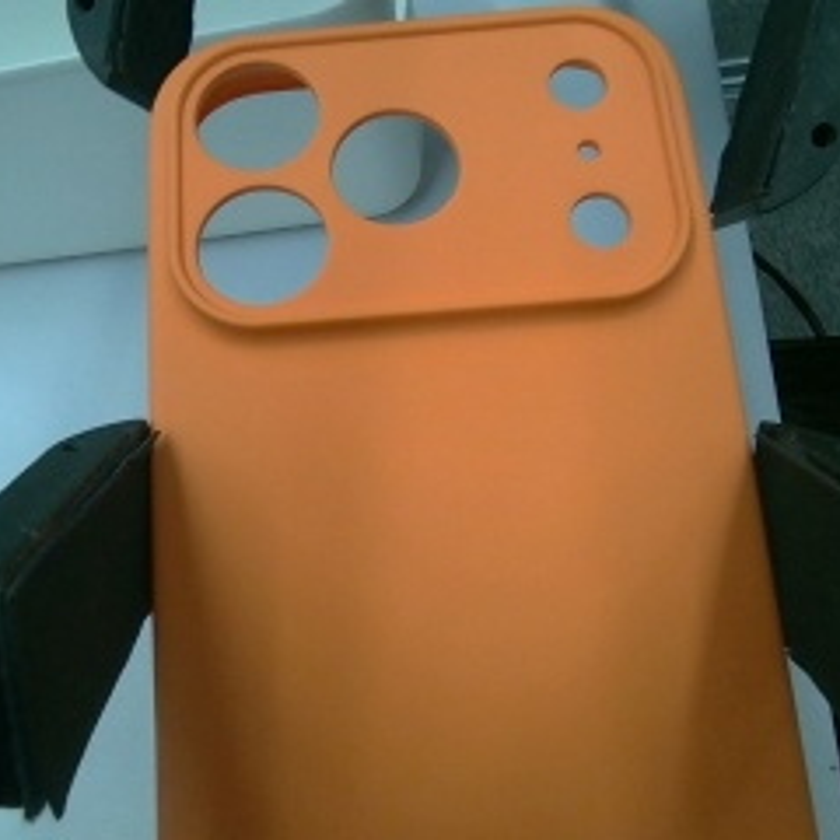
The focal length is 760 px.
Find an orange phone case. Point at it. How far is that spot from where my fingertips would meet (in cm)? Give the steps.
Where the fingertips would meet: at (436, 463), depth ≈ 11.2 cm
Orange phone case: at (474, 652), depth ≈ 8.0 cm
Forward = object depth − fingertip depth = 8.0 − 11.2 = -3.2 cm
Right of the fingertips ≈ 0.1 cm
Down from the fingertips ≈ 1.8 cm
Straight-line distance = √(forward² + right² + down²) = √((-3.2)² + 0.1² + 1.8²) = 3.7 cm
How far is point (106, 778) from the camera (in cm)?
22.0
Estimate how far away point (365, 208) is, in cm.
28.7
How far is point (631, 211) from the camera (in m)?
0.089
